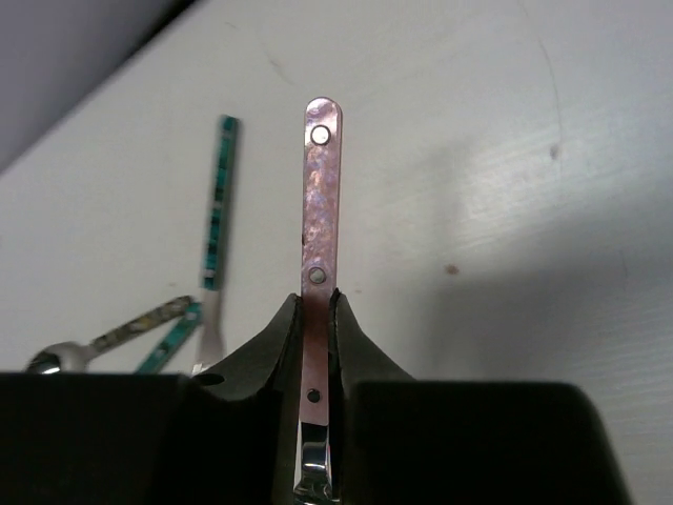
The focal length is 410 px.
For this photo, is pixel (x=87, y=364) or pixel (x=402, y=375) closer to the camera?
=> Pixel (x=402, y=375).
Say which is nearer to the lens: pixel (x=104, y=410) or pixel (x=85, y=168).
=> Pixel (x=104, y=410).
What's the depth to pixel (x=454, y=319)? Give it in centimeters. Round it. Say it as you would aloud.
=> Twenty-two centimetres.
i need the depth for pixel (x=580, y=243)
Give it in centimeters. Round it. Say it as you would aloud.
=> Nineteen centimetres.
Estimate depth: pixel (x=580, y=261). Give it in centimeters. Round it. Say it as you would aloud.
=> Nineteen centimetres.
